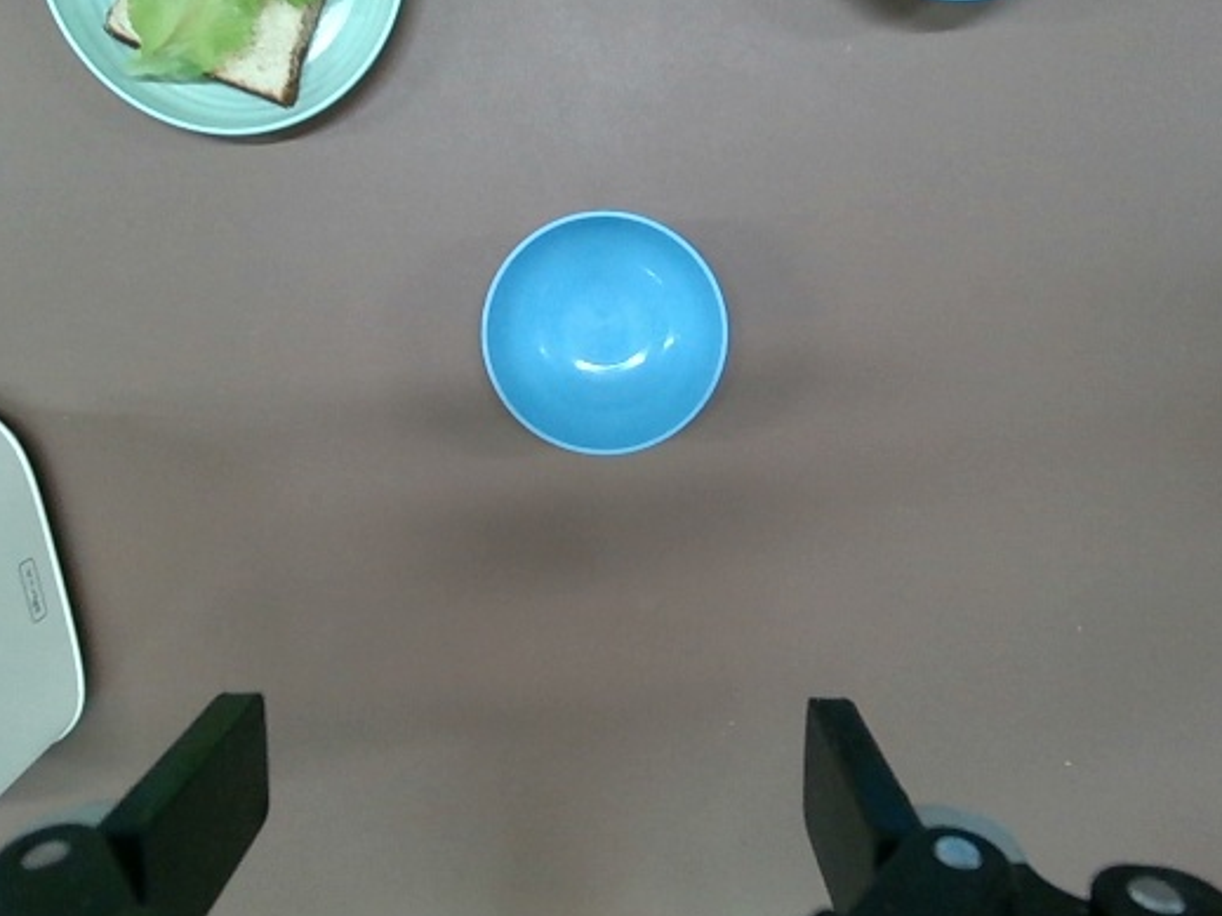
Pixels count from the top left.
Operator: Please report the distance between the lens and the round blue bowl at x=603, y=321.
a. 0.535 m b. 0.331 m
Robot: a.
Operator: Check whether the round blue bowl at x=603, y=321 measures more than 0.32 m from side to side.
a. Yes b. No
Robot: b.
